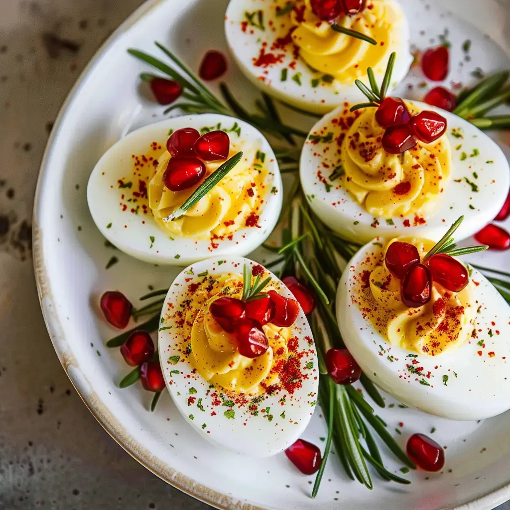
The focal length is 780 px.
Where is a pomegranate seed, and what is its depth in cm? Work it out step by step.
Pixel: (416, 286)
Edge pixels: (411, 307), (422, 263)
Size in pixels = √((422 - 411)² + (307 - 263)²) = 45 px
True size ≈ 1.1 cm
Distance = focal length · true size / size in pixels = 780 · 1.1 / 45 = 19.1 cm
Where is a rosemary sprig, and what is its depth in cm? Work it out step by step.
Pixel: (205, 187)
Edge pixels: (166, 222), (242, 153)
Size in pixels = √((242 - 166)² + (222 - 153)²) = 103 px
True size ≈ 2.7 cm
Distance = focal length · true size / size in pixels = 780 · 2.7 / 103 = 20.4 cm
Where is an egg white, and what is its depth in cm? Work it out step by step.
Pixel: (235, 428)
Edge pixels: (175, 279), (278, 452)
Size in pixels = √((278 - 175)² + (452 - 279)²) = 201 px
True size ≈ 5.3 cm
Distance = focal length · true size / size in pixels = 780 · 5.3 / 201 = 20.6 cm
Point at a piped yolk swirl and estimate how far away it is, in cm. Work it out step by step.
Pixel: (421, 319)
Edge pixels: (362, 283), (468, 336)
Size in pixels = √((468 - 362)² + (336 - 283)²) = 119 px
True size ≈ 3.1 cm
Distance = focal length · true size / size in pixels = 780 · 3.1 / 119 = 20.3 cm
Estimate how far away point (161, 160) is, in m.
0.216
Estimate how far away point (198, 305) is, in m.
0.213
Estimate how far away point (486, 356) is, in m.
0.208
